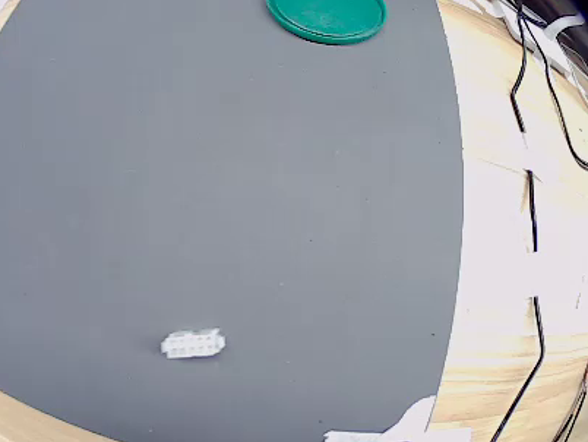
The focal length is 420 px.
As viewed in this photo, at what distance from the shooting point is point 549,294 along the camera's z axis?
0.223 meters

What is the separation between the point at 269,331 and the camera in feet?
0.685

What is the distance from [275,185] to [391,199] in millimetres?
65

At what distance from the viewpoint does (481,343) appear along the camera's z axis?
214 millimetres

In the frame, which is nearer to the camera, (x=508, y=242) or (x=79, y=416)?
(x=79, y=416)

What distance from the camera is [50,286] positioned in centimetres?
20.5

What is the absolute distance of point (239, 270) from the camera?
0.213 meters

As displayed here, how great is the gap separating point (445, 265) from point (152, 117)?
0.190 metres

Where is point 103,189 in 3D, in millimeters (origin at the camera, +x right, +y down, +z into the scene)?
(-107, -19, 216)

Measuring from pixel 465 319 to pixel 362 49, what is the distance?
0.593ft

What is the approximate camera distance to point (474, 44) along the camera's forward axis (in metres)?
0.254

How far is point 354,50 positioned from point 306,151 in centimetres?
8.3

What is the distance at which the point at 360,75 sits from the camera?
238 millimetres

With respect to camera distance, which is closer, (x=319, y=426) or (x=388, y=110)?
(x=319, y=426)

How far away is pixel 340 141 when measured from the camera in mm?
229

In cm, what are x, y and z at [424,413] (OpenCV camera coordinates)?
(8.2, 11.1, 20.5)

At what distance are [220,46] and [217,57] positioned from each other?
0.033 ft

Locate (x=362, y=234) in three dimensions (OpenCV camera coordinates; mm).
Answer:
(36, 7, 220)

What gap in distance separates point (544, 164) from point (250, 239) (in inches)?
9.07

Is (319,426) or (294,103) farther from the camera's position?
(294,103)

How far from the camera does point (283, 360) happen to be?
206 mm
